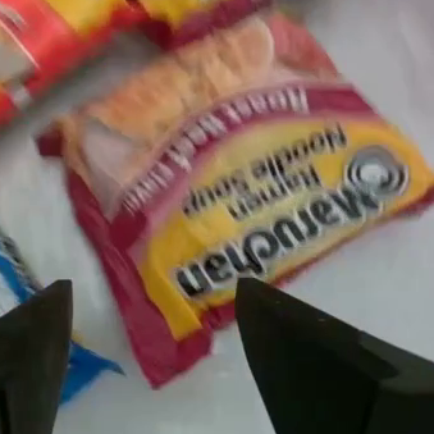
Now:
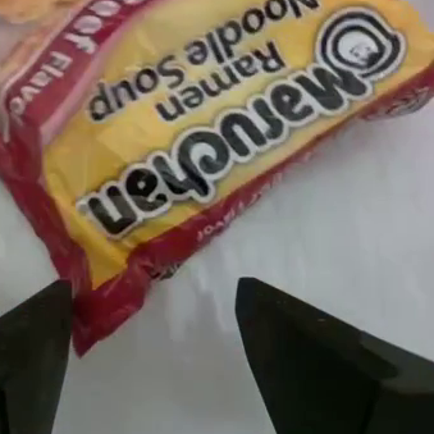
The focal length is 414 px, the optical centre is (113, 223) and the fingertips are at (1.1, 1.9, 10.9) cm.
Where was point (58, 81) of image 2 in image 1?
[160, 184]
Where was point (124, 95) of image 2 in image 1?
[207, 198]
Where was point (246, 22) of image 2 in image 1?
[295, 150]
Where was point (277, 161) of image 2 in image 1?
[312, 254]
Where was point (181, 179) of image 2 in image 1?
[243, 262]
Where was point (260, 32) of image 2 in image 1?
[305, 159]
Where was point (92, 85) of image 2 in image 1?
[185, 189]
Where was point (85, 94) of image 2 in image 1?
[179, 195]
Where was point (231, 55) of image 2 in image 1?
[283, 174]
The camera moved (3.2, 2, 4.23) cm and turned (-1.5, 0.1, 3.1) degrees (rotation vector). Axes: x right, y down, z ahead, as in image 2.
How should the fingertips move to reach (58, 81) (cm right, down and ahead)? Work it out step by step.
Match in image 1: (160, 184)
Lens distortion: small
Corrected for the turn = (160, 184) rotated by (1.5, -0.1, -3.1) degrees = (157, 171)
Disparity in x = 157 - 58 = 99 px
Pixels from centre = 157 - 113 = 44 px
Depth = (focal length × move right - pixels from centre × move ahead) / disparity = (414 × 3.2 - 44 × 4.23) / 99 = (1324.8 - 186.12) / 99 = 1138.68 / 99 = 11.5 cm
Right of the camera = (x - centre x) × depth / focal length = (58 - 113) × 11.5 / 414 = -1.5 cm
Down from the camera = (y - centre y) × depth / focal length = (81 - 223) × 11.5 / 414 = -3.9 cm
Offset = (right, down, depth) - fingertips = (-1.5, -3.9, 11.5) - (1.1, 1.9, 10.9) = (-2.6, -5.8, 0.6) cm
Between the fingers? no
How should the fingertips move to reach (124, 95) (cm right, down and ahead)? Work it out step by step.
Match in image 1: (207, 198)
Lens distortion: small
Corrected for the turn = (207, 198) rotated by (1.5, -0.1, -3.1) degrees = (205, 182)
Disparity in y = 182 - 95 = 87 px
Pixels from centre = 182 - 223 = -41 px
Depth = (focal length × move down - pixels from centre × move ahead) / disparity = (414 × 2 - (-41) × 4.23) / 87 = (828 - (-173.43)) / 87 = 1001.43 / 87 = 11.5 cm
Right of the camera = (x - centre x) × depth / focal length = (124 - 113) × 11.5 / 414 = 0.3 cm
Down from the camera = (y - centre y) × depth / focal length = (95 - 223) × 11.5 / 414 = -3.6 cm
Offset = (right, down, depth) - fingertips = (0.3, -3.6, 11.5) - (1.1, 1.9, 10.9) = (-0.8, -5.5, 0.6) cm
Between the fingers? no
